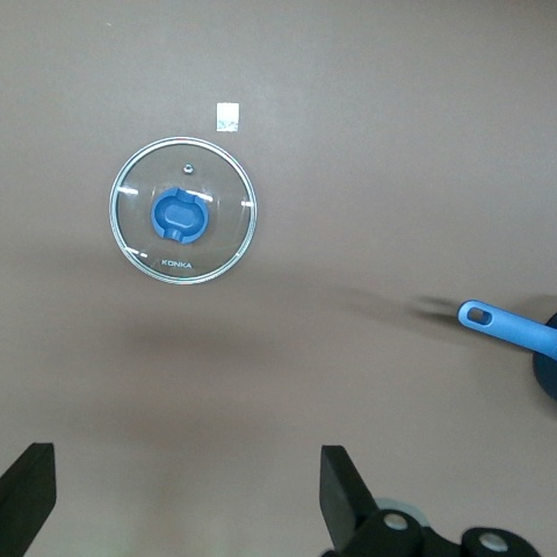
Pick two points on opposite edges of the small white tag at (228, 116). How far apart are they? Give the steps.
Physical size ≈ 3.1 cm
Edges: (228, 102), (228, 131)
Apparent size = 131 - 102 = 29 px
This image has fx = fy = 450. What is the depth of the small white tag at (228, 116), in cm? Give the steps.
Distance = focal length × physical size / apparent size = 450 × 3.1 / 29 = 48.1 cm
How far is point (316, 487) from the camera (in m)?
0.615
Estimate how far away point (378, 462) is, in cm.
60.9
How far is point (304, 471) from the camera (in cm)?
61.1
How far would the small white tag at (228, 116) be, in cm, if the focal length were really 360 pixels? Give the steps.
Distance = focal length × physical size / apparent size = 360 × 3.1 / 29 = 38.5 cm
